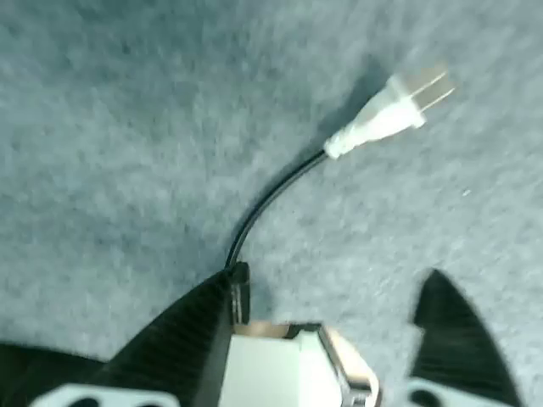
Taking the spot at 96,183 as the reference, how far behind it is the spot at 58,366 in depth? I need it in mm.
51 mm.

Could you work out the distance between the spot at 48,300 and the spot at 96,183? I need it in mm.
82 mm.

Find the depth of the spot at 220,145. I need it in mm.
166 mm.

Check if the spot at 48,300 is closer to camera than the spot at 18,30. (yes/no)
No.

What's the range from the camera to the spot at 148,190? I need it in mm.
177 mm.

